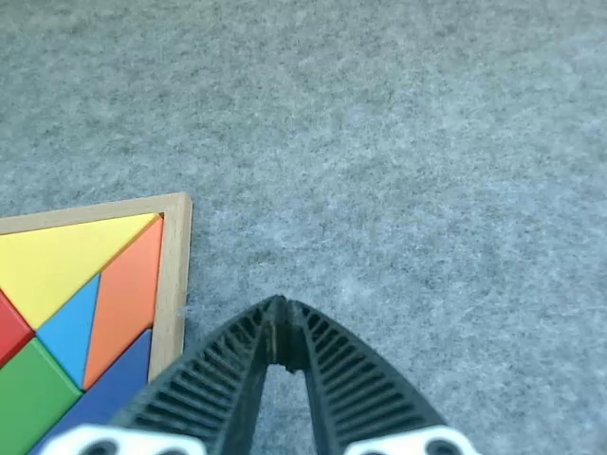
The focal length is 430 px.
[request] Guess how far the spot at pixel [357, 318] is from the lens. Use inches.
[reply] around 6.6 in
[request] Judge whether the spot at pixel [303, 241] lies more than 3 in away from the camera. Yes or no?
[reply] yes
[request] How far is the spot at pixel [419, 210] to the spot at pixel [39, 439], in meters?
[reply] around 0.172 m
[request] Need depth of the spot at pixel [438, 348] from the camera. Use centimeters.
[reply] around 15.9 cm
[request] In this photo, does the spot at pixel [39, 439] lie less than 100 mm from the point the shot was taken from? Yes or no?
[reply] no
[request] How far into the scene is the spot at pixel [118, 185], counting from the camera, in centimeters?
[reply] around 21.8 cm
